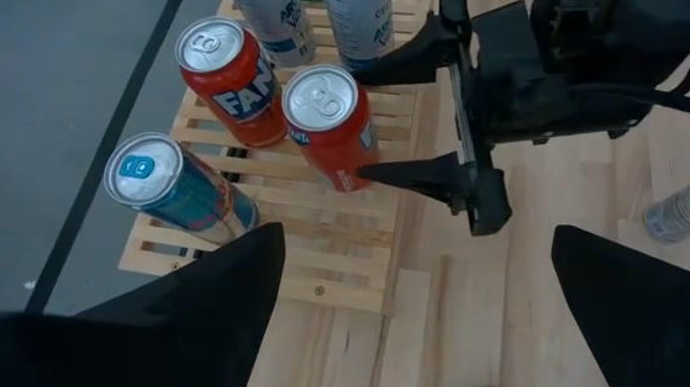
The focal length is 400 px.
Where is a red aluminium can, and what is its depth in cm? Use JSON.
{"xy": [226, 70], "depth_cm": 29.9}
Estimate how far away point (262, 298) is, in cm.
9.0
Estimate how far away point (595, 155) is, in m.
0.556
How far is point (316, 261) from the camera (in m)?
0.359
